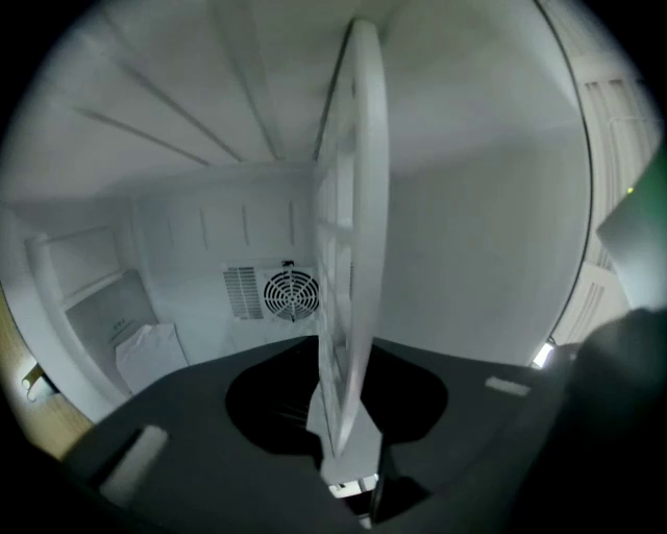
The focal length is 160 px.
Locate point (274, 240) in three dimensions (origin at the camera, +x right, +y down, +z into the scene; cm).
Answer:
(-5.9, -2.5, 14.9)

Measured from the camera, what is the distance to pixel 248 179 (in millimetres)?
134

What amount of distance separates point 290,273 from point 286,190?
0.08 metres

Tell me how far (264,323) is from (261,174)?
0.16m

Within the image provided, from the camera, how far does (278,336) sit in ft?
0.53

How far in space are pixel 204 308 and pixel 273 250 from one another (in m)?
0.12

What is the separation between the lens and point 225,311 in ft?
0.52

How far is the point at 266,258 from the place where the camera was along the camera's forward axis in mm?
151

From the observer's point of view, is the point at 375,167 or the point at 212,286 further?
the point at 212,286

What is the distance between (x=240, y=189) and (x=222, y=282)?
10.1 cm

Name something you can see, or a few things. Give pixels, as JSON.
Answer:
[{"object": "white slatted plastic shelf", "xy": [353, 241]}, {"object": "black white-lined fridge", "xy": [490, 272]}]

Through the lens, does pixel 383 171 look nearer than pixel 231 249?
Yes

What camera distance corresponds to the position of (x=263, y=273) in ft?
0.50

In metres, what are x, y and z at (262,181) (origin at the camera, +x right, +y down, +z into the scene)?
(-0.071, -0.082, 0.136)

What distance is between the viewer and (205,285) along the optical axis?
151mm

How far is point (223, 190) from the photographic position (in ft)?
0.44

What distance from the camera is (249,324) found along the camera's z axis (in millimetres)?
160

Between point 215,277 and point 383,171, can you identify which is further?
point 215,277
